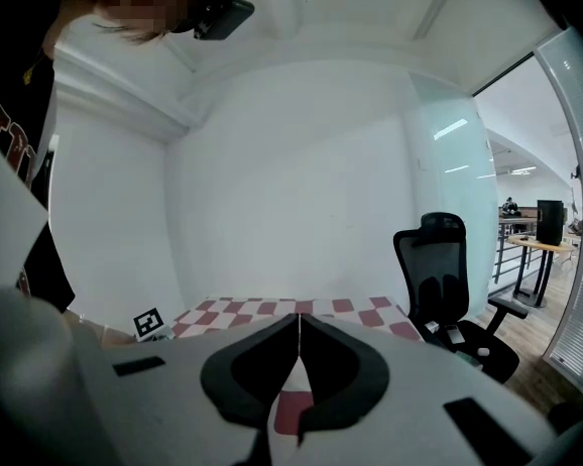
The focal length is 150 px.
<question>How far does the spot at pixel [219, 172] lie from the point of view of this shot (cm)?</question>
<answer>122.4 centimeters.</answer>
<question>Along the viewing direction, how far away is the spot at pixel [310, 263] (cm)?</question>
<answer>It's roughly 117.2 centimeters from the lens.</answer>
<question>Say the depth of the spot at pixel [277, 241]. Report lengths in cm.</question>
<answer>Estimated at 119.7 centimeters.</answer>
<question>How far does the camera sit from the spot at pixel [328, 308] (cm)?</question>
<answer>About 49.5 centimeters from the camera.</answer>
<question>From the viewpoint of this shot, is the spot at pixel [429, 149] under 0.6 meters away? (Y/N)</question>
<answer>N.</answer>
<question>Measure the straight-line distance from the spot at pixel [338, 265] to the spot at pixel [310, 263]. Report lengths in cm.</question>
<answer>It's about 22.2 centimeters.</answer>
